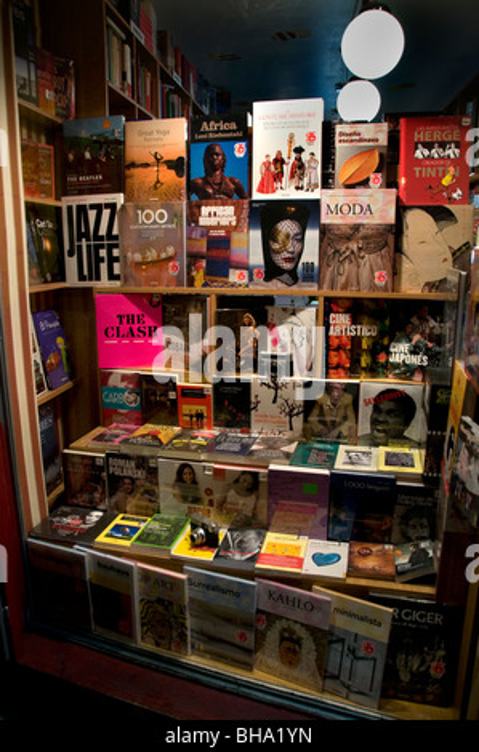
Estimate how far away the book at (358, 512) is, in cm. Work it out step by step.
Opposite edges: (362, 473), (362, 542)
Physical span ≈ 23.7 cm
Span in the image = 542 − 473 = 69 px
Focal length ≈ 490 px
Depth = focal length × physical span ÷ span in the image = 490 × 23.7 ÷ 69 = 168.3 cm
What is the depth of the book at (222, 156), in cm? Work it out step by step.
Opposite edges: (218, 116), (218, 199)
Physical span ≈ 31.8 cm
Span in the image = 199 − 116 = 83 px
Depth = focal length × physical span ÷ span in the image = 490 × 31.8 ÷ 83 = 187.7 cm
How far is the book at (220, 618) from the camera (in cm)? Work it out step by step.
Opposite edges: (221, 573), (221, 661)
Physical span ≈ 29.8 cm
Span in the image = 661 − 573 = 88 px
Depth = focal length × physical span ÷ span in the image = 490 × 29.8 ÷ 88 = 165.9 cm
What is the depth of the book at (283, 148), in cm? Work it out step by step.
Opposite edges: (287, 100), (287, 199)
Physical span ≈ 36.1 cm
Span in the image = 199 − 100 = 99 px
Depth = focal length × physical span ÷ span in the image = 490 × 36.1 ÷ 99 = 178.7 cm
